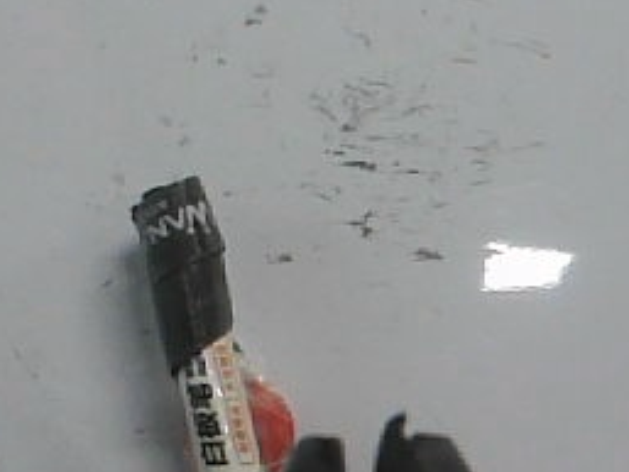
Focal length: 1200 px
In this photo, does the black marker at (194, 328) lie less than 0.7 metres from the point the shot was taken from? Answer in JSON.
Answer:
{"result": true}
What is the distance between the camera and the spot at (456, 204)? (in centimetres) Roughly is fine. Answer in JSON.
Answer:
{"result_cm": 33}
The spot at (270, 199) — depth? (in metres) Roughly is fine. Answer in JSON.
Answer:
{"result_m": 0.33}
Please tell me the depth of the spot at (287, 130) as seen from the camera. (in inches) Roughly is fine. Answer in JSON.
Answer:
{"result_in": 13}
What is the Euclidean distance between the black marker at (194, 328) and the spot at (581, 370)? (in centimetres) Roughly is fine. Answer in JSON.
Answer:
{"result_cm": 11}
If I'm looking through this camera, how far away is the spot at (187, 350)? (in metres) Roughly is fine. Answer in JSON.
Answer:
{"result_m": 0.30}
